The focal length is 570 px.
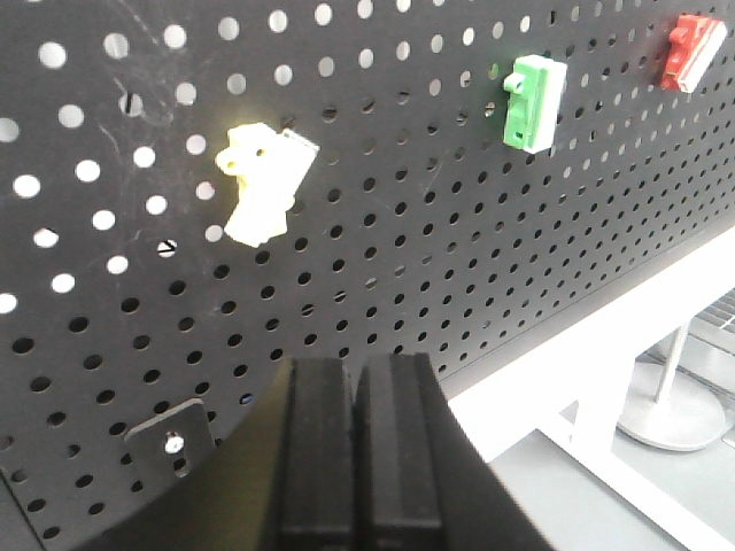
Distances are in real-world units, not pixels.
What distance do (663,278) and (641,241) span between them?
1.99 inches

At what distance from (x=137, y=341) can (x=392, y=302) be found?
0.11 metres

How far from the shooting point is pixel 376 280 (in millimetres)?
251

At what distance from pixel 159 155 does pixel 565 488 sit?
1.35 metres

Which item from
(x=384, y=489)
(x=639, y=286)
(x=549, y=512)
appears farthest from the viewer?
(x=549, y=512)

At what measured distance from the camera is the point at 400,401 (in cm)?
9.0

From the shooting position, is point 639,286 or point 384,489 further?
point 639,286

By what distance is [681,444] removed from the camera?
1356 mm

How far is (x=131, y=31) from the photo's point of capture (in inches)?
6.12

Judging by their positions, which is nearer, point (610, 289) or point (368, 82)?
point (368, 82)

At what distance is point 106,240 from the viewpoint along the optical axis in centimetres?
17.5

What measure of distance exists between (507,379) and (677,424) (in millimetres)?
1327

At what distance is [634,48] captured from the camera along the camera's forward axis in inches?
11.40

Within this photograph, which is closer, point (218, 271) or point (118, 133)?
point (118, 133)

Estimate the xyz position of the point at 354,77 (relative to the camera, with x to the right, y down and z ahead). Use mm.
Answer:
(0, -61, 199)

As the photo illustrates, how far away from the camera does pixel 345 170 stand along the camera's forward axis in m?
0.21

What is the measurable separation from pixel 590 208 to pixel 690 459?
1338 mm

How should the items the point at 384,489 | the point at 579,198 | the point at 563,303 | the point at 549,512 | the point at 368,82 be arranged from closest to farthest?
the point at 384,489, the point at 368,82, the point at 579,198, the point at 563,303, the point at 549,512

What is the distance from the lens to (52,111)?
5.99 inches

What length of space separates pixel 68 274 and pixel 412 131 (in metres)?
0.13

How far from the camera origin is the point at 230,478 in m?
0.07

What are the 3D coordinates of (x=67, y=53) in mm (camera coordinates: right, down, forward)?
(-75, -52, 149)

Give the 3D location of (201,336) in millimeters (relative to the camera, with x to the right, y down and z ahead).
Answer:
(-57, 32, 210)
